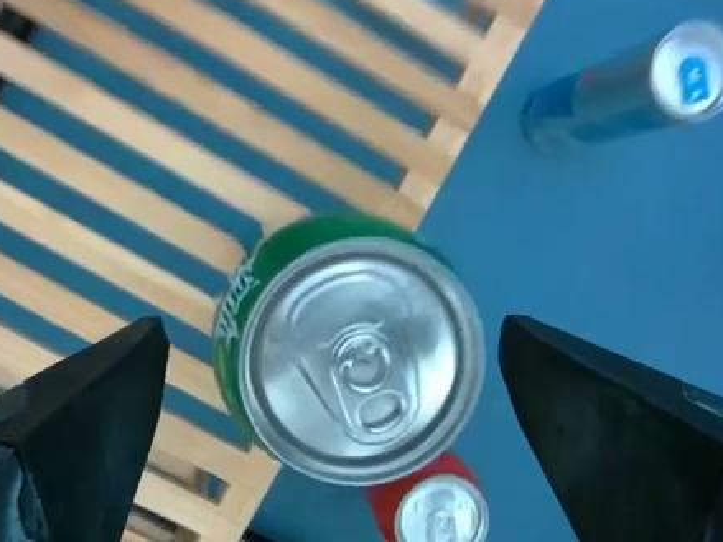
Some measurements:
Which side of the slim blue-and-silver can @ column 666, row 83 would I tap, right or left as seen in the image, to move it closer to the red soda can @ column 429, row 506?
right

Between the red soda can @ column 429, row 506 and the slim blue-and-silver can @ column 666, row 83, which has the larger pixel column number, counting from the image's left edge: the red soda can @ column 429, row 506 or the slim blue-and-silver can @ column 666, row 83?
the slim blue-and-silver can

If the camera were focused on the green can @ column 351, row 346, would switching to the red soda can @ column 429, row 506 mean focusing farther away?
yes

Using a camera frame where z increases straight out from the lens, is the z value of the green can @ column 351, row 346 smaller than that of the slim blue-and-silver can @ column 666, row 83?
yes

